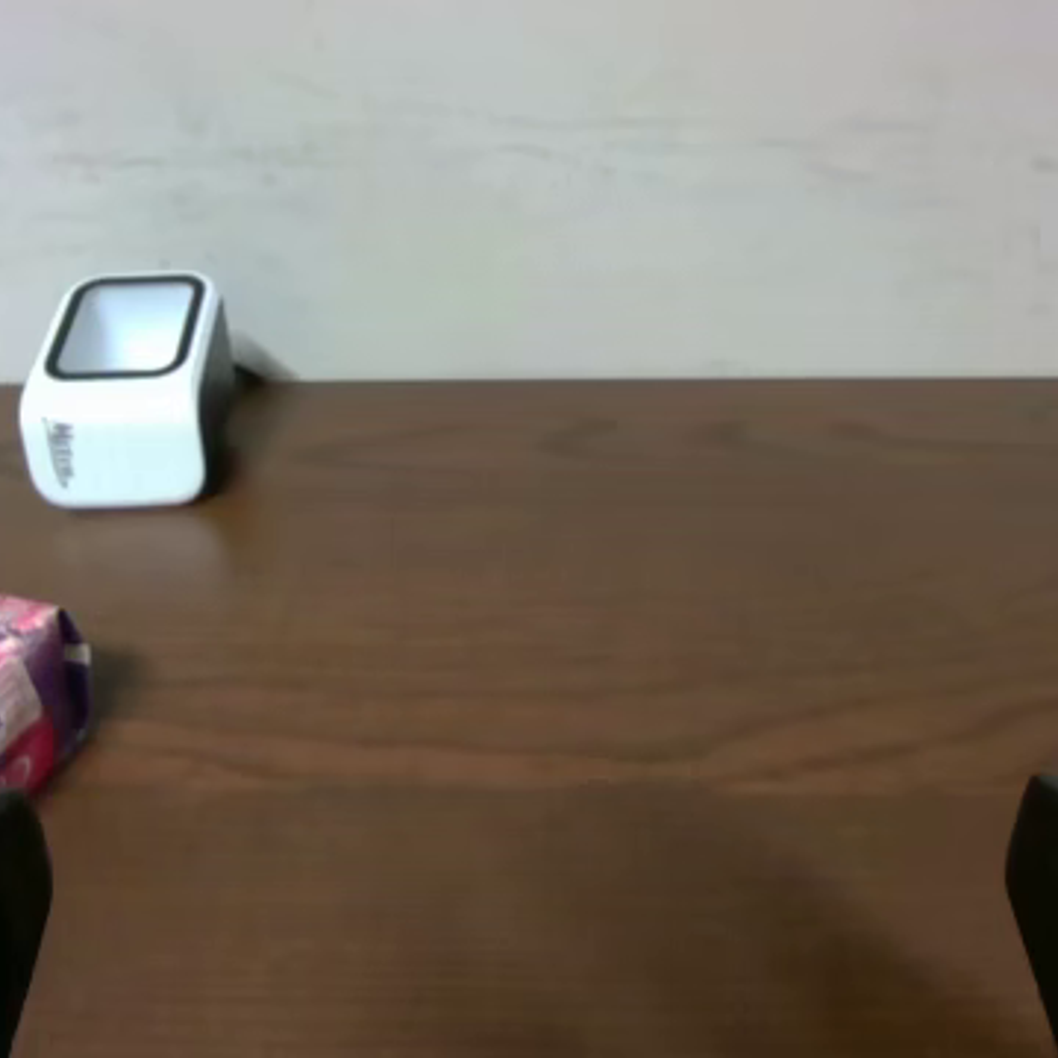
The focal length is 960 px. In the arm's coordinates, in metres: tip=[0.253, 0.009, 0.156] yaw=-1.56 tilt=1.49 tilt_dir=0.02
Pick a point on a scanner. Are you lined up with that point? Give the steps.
Scanner: pixel (124, 389)
Where the gripper would land if lowered vertically: below the image
Offset right in the image ≈ -0.194 m
Offset up in the image ≈ 0.361 m
Image right, in the arm's axes = (cos(yaw), sin(yaw)) = (cos(-1.56), sin(-1.56)) = (0.011, -1.000)
Image up, in the arm's axes = (-sin(yaw), cos(yaw)) = (1.000, 0.011)
Move = offset right × image right + offset up × image up = -0.194 × (0.011, -1.000) + 0.361 × (1.000, 0.011) = (0.359, 0.198) m
Target = tip + move = (0.253, 0.009) + (0.359, 0.198) = (0.612, 0.207) m
Distance to move = √(0.359² + 0.198²) = 0.410 m
Lined up (within 0.02 m)? 0.410 ≥ 0.02, so no
